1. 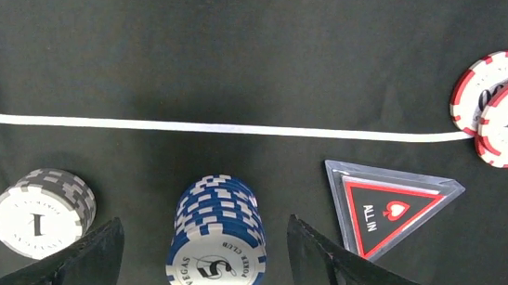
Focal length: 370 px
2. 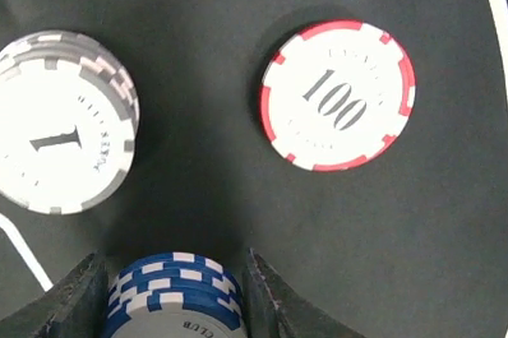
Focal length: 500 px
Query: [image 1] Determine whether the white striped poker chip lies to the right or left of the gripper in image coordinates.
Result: Right
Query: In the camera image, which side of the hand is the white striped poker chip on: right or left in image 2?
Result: Right
